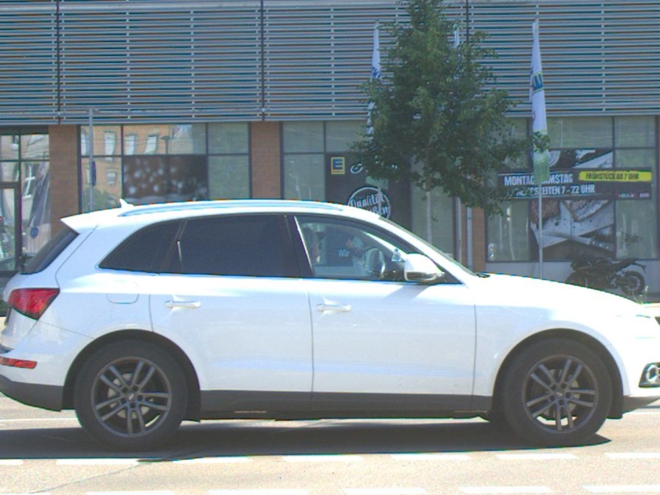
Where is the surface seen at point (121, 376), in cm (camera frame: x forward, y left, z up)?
(1547, 135, -83)

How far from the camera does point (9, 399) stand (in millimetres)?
15367

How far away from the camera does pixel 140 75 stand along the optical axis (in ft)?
206

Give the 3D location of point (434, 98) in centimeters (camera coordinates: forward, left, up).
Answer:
(5401, -236, 334)

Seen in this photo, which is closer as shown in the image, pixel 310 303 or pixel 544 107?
pixel 310 303

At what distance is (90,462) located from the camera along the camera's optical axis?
48.7 ft

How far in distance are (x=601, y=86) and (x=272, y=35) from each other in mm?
8698

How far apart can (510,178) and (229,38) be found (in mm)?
8255

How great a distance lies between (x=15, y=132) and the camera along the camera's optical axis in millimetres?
65813

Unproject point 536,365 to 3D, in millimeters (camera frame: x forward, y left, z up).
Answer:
(15706, -1354, -772)

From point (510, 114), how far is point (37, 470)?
3907cm

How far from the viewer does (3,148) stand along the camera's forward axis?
66.0 metres

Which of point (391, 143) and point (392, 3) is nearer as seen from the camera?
point (391, 143)

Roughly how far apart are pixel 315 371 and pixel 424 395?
2.43ft

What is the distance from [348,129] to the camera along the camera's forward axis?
6326cm

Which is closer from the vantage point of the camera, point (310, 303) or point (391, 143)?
point (310, 303)

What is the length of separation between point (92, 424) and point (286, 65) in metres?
47.7

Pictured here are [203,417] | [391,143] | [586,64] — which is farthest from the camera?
[586,64]

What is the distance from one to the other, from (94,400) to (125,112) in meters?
47.8

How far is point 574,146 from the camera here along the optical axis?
62813 mm

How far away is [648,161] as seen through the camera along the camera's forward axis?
62.8 meters

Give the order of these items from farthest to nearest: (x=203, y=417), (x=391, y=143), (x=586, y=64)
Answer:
(x=586, y=64), (x=391, y=143), (x=203, y=417)

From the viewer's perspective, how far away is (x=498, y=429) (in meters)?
15.6
